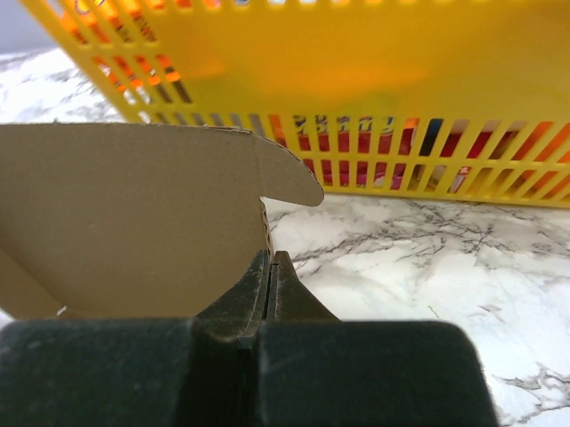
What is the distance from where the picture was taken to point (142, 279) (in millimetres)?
217

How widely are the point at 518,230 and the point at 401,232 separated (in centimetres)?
9.6

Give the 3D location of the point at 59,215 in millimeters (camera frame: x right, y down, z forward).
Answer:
(-126, 0, 192)

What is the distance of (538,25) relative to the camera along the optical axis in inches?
6.27

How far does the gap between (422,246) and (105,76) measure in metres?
0.272

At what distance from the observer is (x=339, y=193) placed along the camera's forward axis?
0.333m

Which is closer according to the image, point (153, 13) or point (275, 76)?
point (153, 13)

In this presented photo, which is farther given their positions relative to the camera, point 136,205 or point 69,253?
point 69,253

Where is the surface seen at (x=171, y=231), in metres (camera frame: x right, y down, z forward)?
(-0.062, 0.009, 0.188)

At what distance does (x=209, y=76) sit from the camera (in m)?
0.219

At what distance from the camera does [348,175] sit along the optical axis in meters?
0.302

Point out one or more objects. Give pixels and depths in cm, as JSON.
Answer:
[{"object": "yellow plastic basket", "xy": [356, 71], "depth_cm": 19.8}]

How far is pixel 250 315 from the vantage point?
83 mm

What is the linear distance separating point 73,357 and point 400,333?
0.031 metres

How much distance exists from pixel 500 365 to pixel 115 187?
0.882ft

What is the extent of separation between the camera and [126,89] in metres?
0.241

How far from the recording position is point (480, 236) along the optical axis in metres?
0.291

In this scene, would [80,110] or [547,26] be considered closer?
[547,26]
